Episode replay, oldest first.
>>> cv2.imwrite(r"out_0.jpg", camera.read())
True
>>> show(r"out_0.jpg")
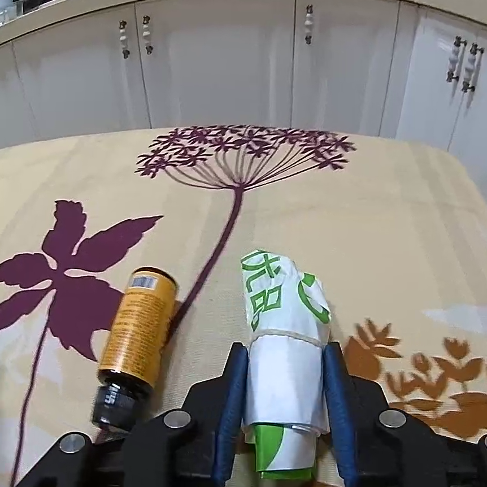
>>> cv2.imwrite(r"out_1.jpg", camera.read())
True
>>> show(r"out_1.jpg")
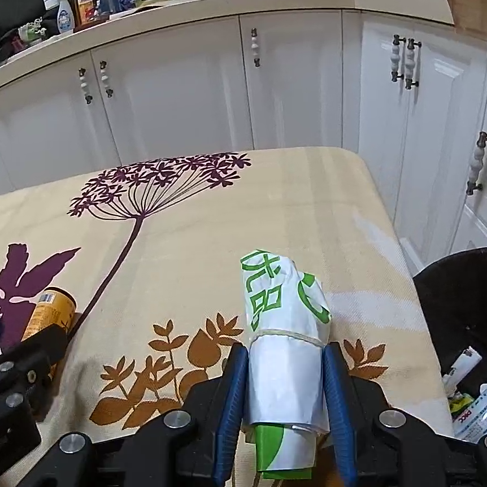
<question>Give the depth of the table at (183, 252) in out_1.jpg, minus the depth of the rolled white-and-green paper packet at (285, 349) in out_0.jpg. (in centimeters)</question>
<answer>10.3 centimetres</answer>
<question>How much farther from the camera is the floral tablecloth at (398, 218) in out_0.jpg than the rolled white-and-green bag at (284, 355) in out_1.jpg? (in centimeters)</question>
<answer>9.5 centimetres</answer>
